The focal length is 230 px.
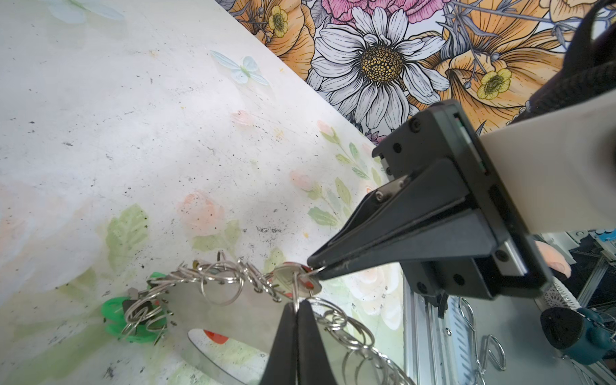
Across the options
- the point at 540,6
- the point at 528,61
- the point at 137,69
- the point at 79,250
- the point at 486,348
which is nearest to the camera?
the point at 79,250

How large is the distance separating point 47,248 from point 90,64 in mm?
212

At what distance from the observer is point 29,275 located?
14.1cm

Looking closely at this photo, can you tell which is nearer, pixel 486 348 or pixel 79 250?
pixel 79 250

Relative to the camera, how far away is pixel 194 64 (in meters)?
0.357

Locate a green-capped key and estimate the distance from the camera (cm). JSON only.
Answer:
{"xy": [137, 321], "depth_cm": 15.0}

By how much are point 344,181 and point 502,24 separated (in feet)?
1.493

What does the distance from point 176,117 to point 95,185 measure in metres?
0.124

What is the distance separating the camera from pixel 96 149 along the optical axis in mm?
204

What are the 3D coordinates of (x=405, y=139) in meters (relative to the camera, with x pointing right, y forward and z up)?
(0.057, 0.135, 0.029)

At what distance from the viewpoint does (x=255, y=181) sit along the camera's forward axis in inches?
11.69

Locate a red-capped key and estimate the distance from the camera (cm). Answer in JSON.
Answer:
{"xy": [310, 282], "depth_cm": 10.7}

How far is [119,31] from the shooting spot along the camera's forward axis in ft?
0.992

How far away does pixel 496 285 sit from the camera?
0.126 meters

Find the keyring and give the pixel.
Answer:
[207,314]

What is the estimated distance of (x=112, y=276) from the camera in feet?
0.539

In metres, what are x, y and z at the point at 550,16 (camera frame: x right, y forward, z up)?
(0.468, 0.453, 0.318)

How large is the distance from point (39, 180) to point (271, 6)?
616mm

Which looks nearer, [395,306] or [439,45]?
[395,306]

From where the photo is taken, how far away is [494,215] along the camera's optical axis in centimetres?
11.1
